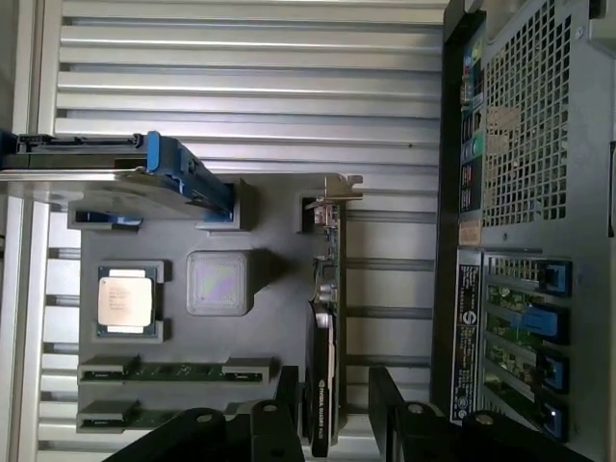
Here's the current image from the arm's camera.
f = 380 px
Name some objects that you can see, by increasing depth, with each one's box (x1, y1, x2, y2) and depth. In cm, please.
1. square silver chip: [98, 276, 153, 333], 29.0 cm
2. gray plastic tray: [79, 174, 324, 410], 30.4 cm

